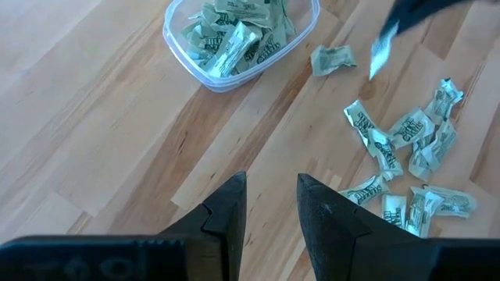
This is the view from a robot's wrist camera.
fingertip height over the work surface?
I'd estimate 0.140m.
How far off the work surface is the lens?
It's 0.247m up.
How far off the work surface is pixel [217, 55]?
Its height is 0.029m.
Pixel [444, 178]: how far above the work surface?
It's 0.000m up.
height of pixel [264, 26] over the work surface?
Its height is 0.032m.
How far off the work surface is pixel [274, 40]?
It's 0.018m up.
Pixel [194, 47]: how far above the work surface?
It's 0.031m up.
